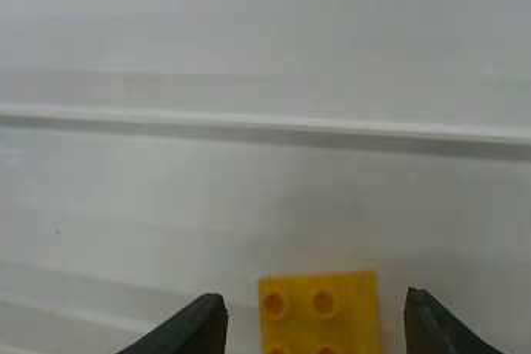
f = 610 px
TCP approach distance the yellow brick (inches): 0.4
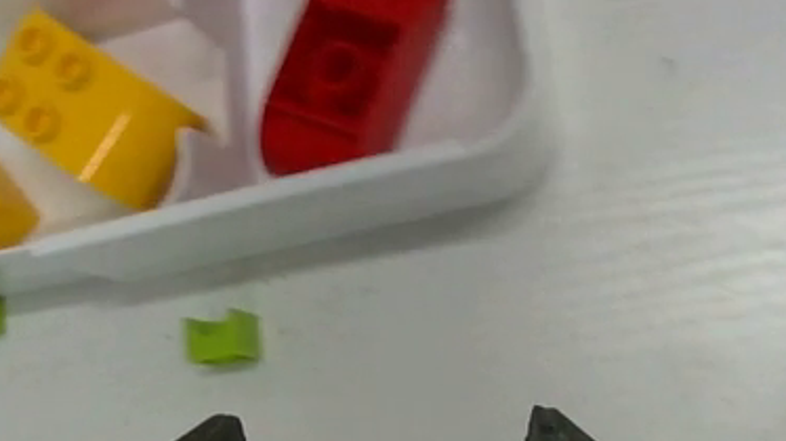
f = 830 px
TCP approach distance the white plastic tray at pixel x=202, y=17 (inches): 5.0
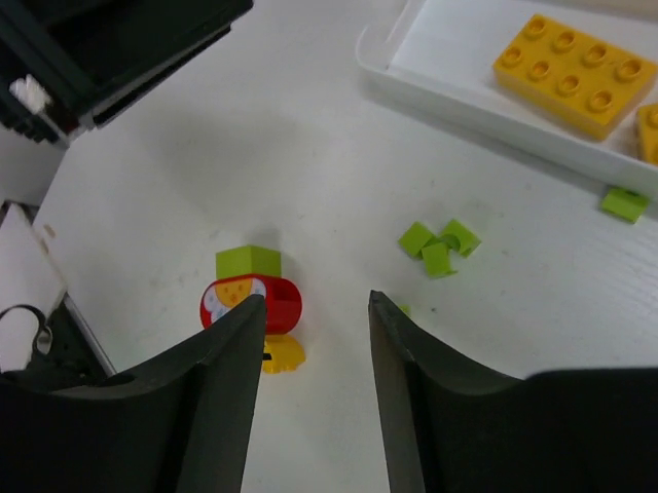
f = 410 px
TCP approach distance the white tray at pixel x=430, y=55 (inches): 6.7
